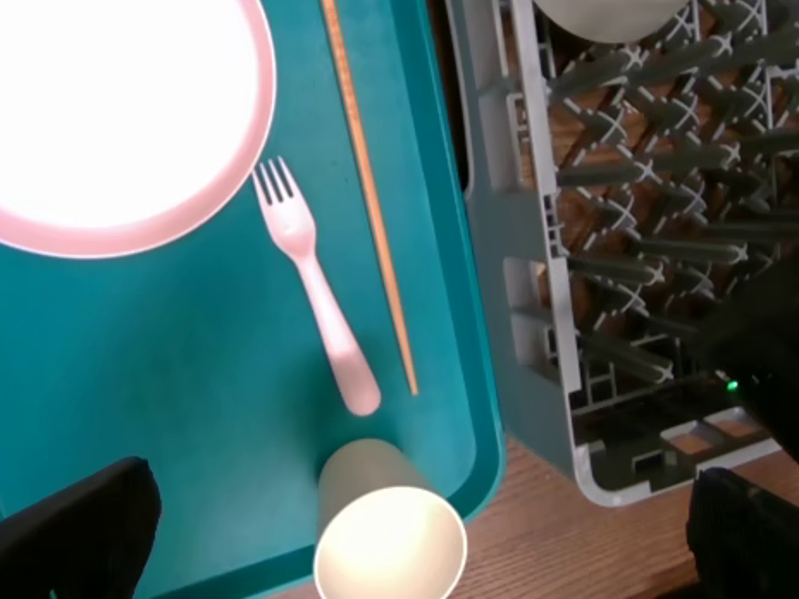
<question>Across the image, toward the pink round plate near (73, 92), which way does the wooden chopstick near (352, 100) need to go? Left or right?</question>
<answer>Left.</answer>
<question>Moving 10 centimeters along the pointing direction, do the gripper's fingertips undershoot the teal tray near (73, 365)? (yes/no)</question>
<answer>Yes.</answer>
<question>Which way must the wooden chopstick near (352, 100) move to reach the teal tray near (73, 365), left or right?</question>
<answer>Left.</answer>
<question>To get to the pink round plate near (73, 92), does the teal tray near (73, 365) need to travel up or down in the frame?</question>
<answer>Up.</answer>
<question>Taking the wooden chopstick near (352, 100) as the starting point, is the teal tray near (73, 365) up or down in the frame?</question>
<answer>Down.</answer>
